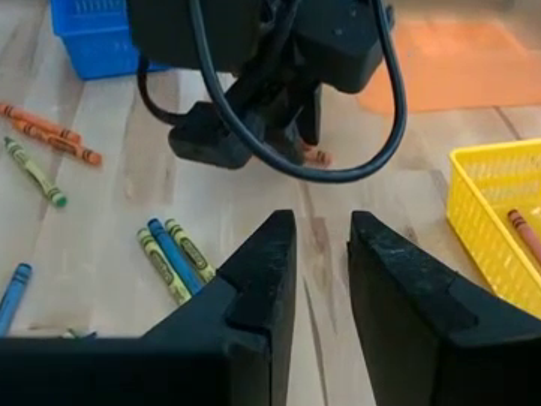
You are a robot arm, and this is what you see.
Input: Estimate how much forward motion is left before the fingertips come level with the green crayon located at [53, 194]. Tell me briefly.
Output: Approximately 8.6 inches.
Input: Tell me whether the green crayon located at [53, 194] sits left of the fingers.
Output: Yes
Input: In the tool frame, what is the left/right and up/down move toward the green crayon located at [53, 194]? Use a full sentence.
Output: It's 6.9 inches left and 3.6 inches down in the gripper's frame.
